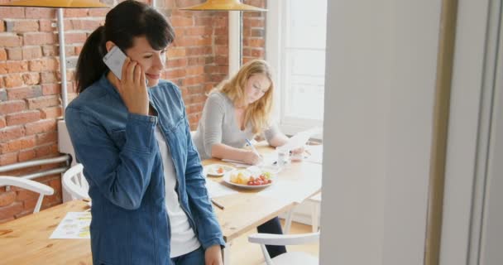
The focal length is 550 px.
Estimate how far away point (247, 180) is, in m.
2.656
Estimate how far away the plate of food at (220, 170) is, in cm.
286.7
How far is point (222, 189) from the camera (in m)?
2.588
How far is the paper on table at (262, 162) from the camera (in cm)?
306.4
